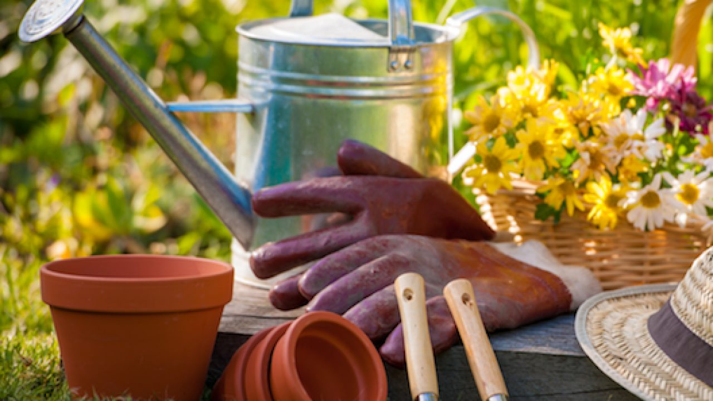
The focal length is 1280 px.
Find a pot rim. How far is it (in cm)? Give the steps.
Position in the image: (137, 287)
Endpoints: (40, 287), (232, 287)
Size in the image = 232 - 40 = 192 px
Actual size: about 14.1 cm
Depth = focal length * actual size / size in the image = 1280 * 14.1 / 192 = 94.0 cm
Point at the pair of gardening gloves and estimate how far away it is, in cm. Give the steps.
Position in the image: (399, 246)
Endpoints: (256, 212), (595, 292)
Size in the image = sqrt((595 - 256)^2 + (292 - 212)^2) = 348 px
Actual size: about 30.1 cm
Depth = focal length * actual size / size in the image = 1280 * 30.1 / 348 = 110.7 cm
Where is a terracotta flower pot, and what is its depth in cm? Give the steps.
Position in the image: (137, 322)
Endpoints: (53, 319), (216, 324)
Size in the image = sqrt((216 - 53)^2 + (324 - 319)^2) = 163 px
Actual size: about 12.2 cm
Depth = focal length * actual size / size in the image = 1280 * 12.2 / 163 = 95.8 cm
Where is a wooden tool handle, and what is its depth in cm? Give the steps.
Position in the image: (416, 334)
Endpoints: (408, 273), (425, 392)
Size in the image = sqrt((425 - 408)^2 + (392 - 273)^2) = 120 px
Actual size: about 9.1 cm
Depth = focal length * actual size / size in the image = 1280 * 9.1 / 120 = 97.1 cm
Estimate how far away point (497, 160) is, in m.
1.151
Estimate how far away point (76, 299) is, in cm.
93.7
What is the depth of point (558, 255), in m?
1.204
